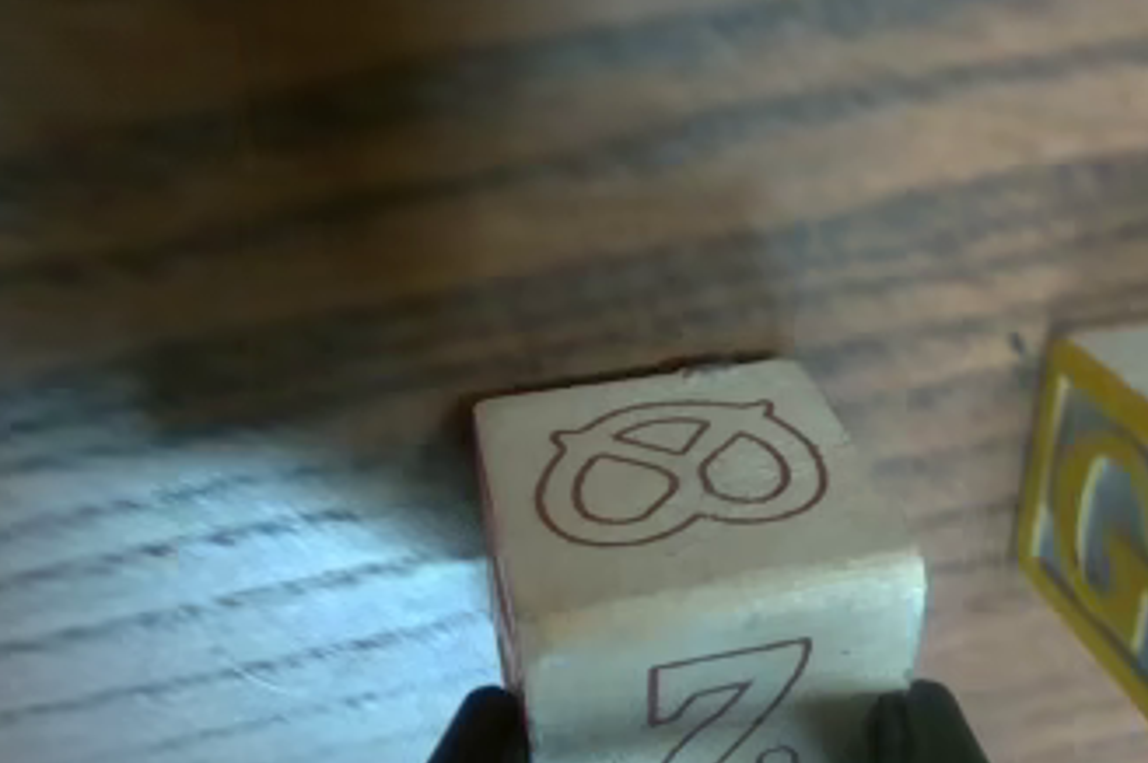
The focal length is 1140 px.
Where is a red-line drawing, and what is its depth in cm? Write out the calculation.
Position in the image: (670, 463)
Endpoints: (537, 492), (813, 444)
Span in the image = sqrt((813 - 537)^2 + (492 - 444)^2) = 280 px
Actual span ≈ 2.3 cm
Depth = focal length * actual span / span in the image = 1140 * 2.3 / 280 = 9.4 cm
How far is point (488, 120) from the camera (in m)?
0.093
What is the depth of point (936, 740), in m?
0.081
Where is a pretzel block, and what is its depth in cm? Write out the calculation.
Position in the image: (708, 568)
Endpoints: (506, 645), (922, 588)
Span in the image = sqrt((922 - 506)^2 + (645 - 588)^2) = 420 px
Actual span ≈ 3.0 cm
Depth = focal length * actual span / span in the image = 1140 * 3.0 / 420 = 8.1 cm
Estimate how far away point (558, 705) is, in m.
0.080
